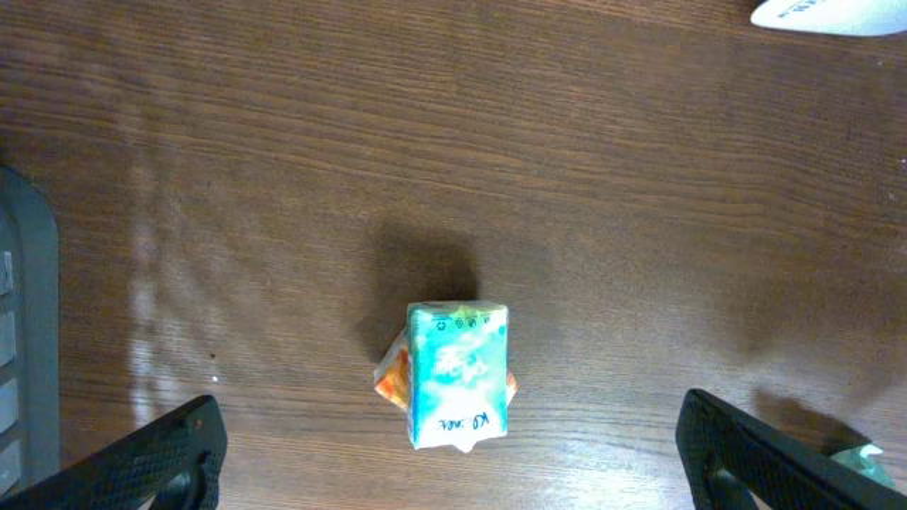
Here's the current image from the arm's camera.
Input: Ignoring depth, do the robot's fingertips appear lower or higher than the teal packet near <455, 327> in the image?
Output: Lower.
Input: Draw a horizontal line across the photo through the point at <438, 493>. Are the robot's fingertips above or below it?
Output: Above.
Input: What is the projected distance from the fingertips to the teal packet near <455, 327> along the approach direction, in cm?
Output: Approximately 12.6 centimeters.
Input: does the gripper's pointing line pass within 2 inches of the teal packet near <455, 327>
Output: No
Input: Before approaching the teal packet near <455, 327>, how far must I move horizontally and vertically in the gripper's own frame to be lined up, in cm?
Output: Right 0.1 centimeters, down 6.6 centimeters.
